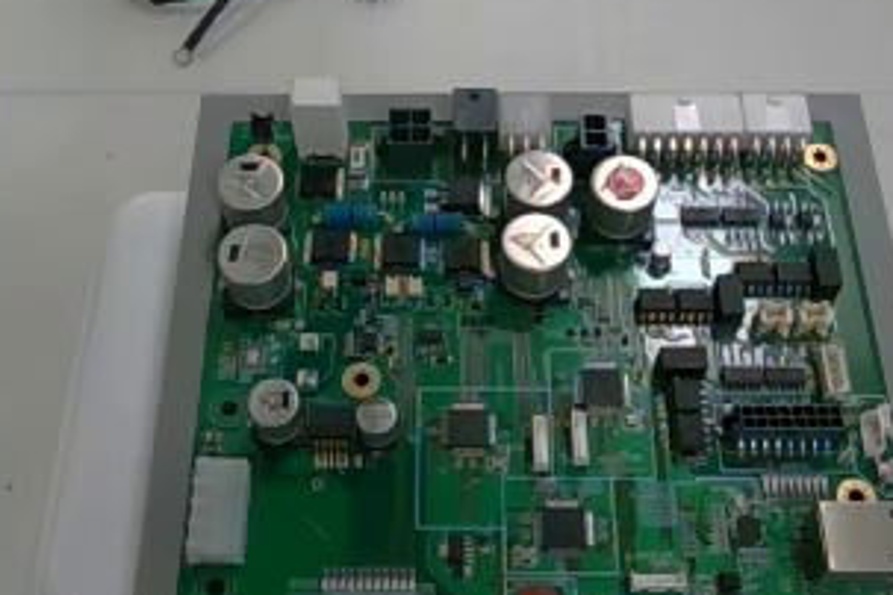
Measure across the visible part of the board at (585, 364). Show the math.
Actual span ≈ 17.1 cm
Edge pixels: (205, 362), (880, 366)
Span in pixels = √((880 − 205)² + (366 − 362)²) = 675 px
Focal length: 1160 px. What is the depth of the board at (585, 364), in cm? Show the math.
Depth = focal length × actual span / span in pixels = 1160 × 17.1 / 675 = 29.4 cm
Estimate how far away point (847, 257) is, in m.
0.309
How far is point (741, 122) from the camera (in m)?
0.320
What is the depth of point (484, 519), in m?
0.274
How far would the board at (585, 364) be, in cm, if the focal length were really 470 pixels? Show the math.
Depth = focal length × actual span / span in pixels = 470 × 17.1 / 675 = 11.9 cm
